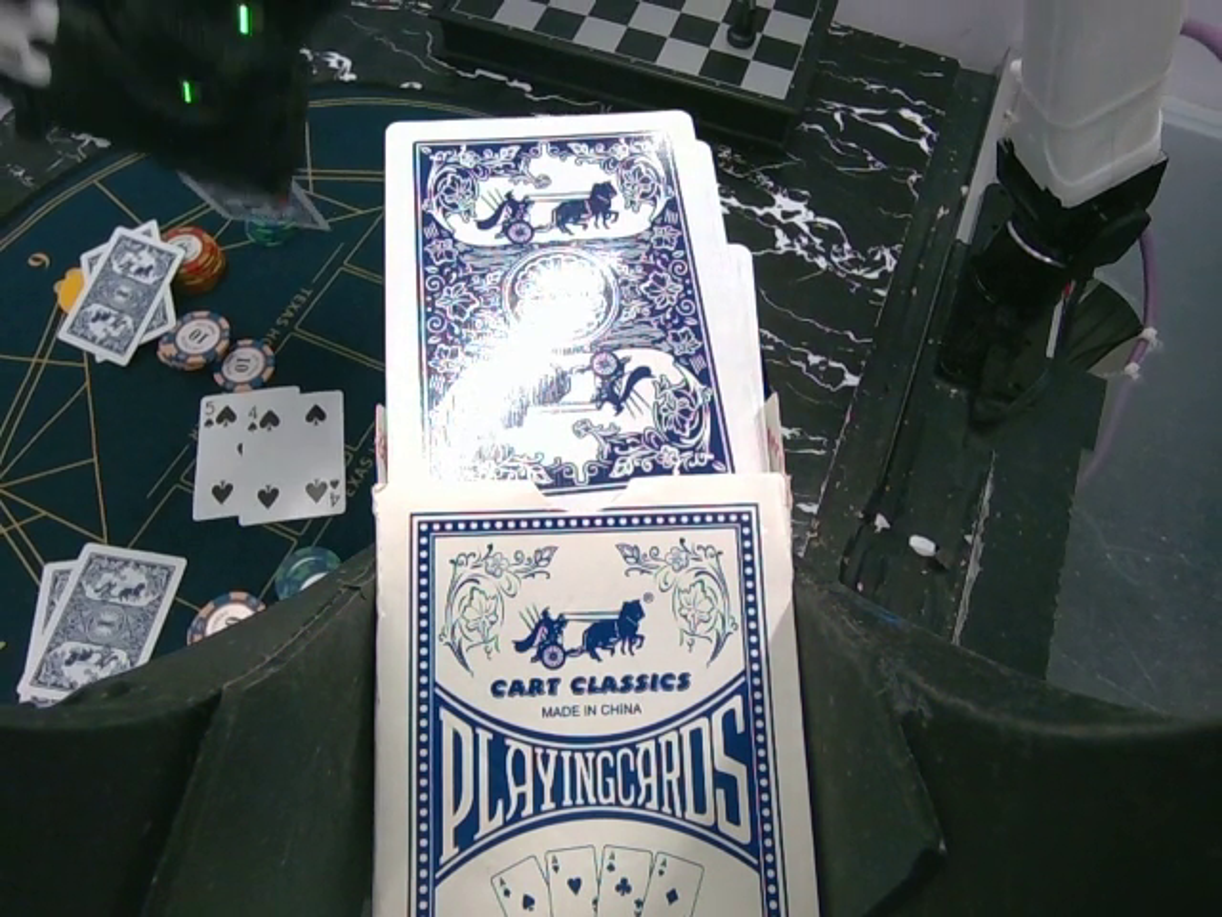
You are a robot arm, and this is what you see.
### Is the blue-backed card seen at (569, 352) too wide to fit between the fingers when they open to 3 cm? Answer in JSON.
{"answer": true}

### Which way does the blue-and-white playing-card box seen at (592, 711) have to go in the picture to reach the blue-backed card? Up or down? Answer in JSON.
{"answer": "up"}

